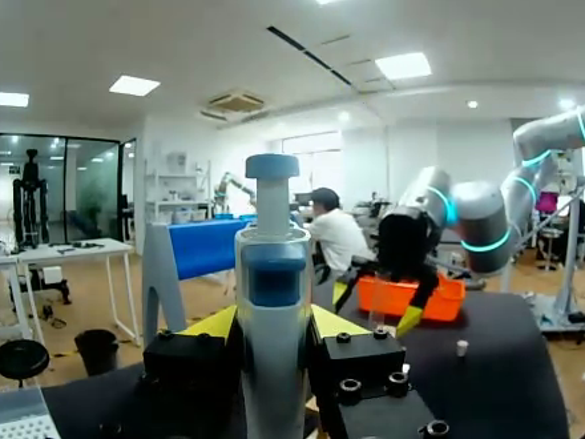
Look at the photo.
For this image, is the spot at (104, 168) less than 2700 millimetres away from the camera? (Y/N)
N
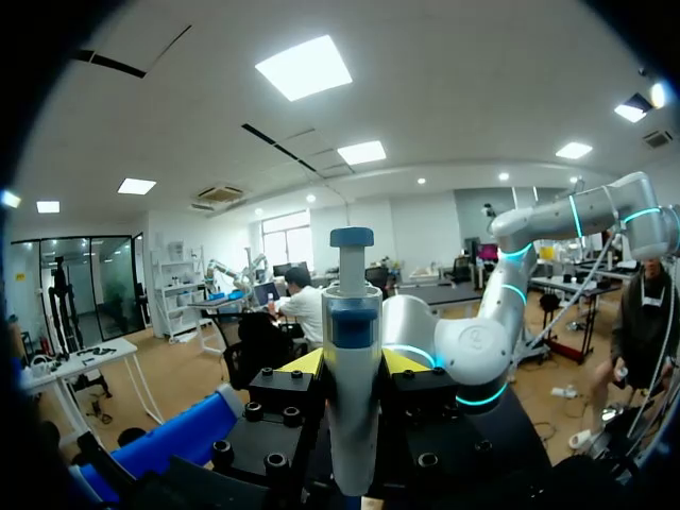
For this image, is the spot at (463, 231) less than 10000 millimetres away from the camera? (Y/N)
Y
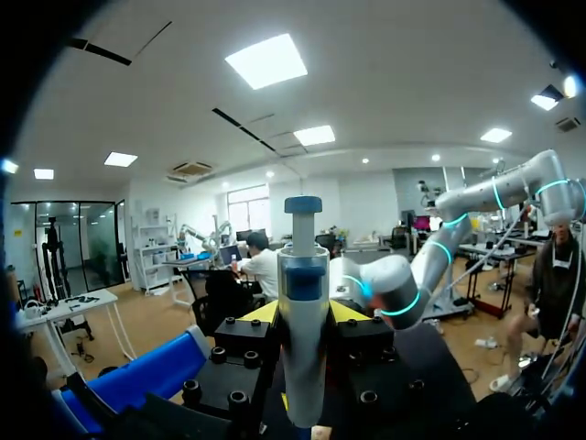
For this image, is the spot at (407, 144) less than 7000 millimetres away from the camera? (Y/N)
Y
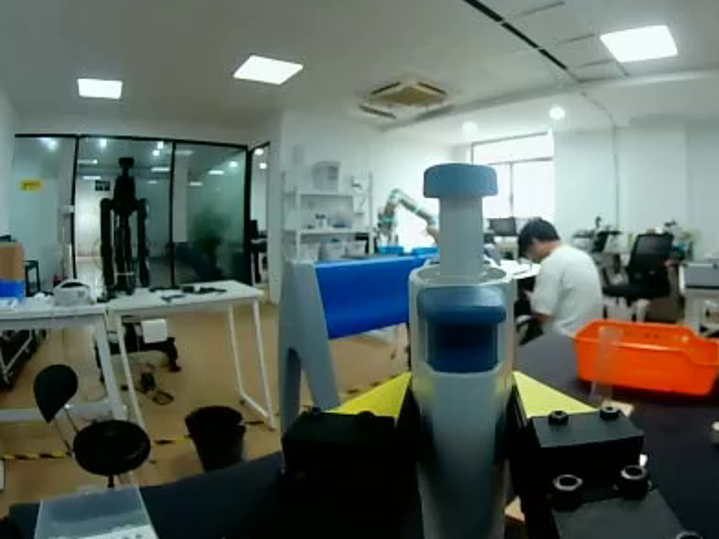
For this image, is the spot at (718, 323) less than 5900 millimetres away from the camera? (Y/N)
Y
